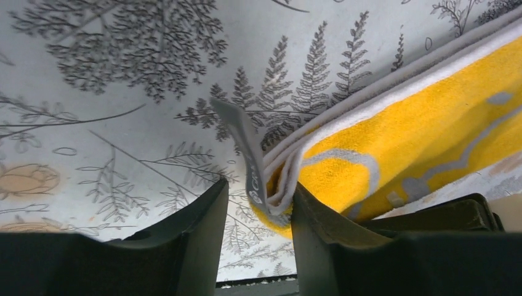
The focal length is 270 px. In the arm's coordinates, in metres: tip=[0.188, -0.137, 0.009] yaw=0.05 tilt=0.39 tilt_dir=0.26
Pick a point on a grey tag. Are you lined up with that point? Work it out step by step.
Grey tag: pixel (232, 115)
Spot straight below the gripper: (257, 185)
Error right in the picture: about -0.009 m
Error up in the picture: about 0.047 m
Picture right, in the arm's axes = (cos(yaw), sin(yaw)) = (cos(0.05), sin(0.05)) = (0.999, 0.050)
Picture up, in the arm's axes = (-sin(yaw), cos(yaw)) = (-0.050, 0.999)
Move = error right * picture right + error up * picture up = -0.009 * (0.999, 0.050) + 0.047 * (-0.050, 0.999) = (-0.011, 0.047) m
New position = tip + move = (0.188, -0.137) + (-0.011, 0.047) = (0.177, -0.090) m
Distance to move = sqrt((-0.011)^2 + 0.047^2) = 0.048 m
Lined up (within 0.02 m)? 0.048 >= 0.02, so no
